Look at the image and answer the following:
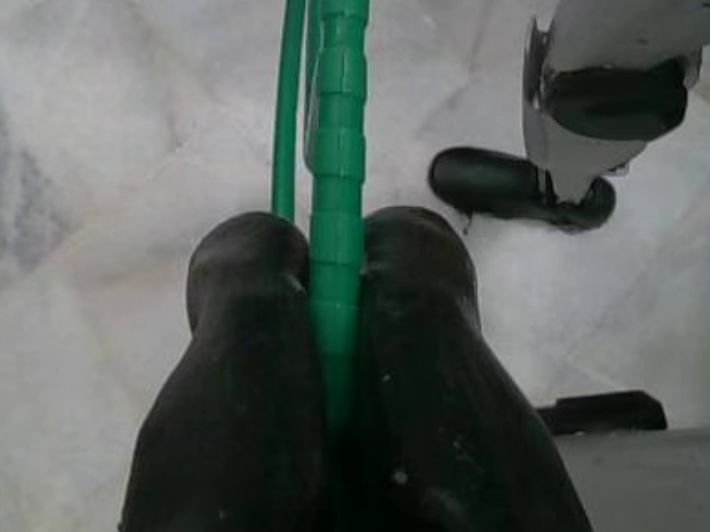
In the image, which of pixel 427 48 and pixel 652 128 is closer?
pixel 652 128

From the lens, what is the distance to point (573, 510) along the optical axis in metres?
0.065

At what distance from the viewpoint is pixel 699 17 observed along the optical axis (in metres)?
0.371

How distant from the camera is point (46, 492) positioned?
2.376ft

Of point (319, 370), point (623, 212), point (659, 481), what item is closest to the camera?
point (319, 370)

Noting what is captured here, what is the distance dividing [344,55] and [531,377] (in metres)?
0.730

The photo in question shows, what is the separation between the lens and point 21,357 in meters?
0.737

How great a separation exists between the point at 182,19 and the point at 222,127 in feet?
0.454

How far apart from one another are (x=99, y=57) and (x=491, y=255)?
482 mm

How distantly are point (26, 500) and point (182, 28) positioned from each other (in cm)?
53.0

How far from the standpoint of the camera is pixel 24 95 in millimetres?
771

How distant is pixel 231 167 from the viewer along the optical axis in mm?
783

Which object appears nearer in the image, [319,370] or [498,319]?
[319,370]

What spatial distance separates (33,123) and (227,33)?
239mm

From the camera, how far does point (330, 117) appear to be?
8.4 cm

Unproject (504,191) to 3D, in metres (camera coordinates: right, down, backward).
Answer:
(0.151, -0.077, -0.765)

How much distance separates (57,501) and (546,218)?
22.65 inches

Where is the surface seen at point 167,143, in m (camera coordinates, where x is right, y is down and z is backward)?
(-0.204, -0.133, -0.779)

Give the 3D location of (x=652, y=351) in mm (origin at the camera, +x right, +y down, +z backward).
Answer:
(300, 86, -792)

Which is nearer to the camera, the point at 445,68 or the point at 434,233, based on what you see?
the point at 434,233

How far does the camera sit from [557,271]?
0.794 meters

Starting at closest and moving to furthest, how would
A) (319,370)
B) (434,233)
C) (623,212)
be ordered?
(319,370)
(434,233)
(623,212)

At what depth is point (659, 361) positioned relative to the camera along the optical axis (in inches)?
31.18
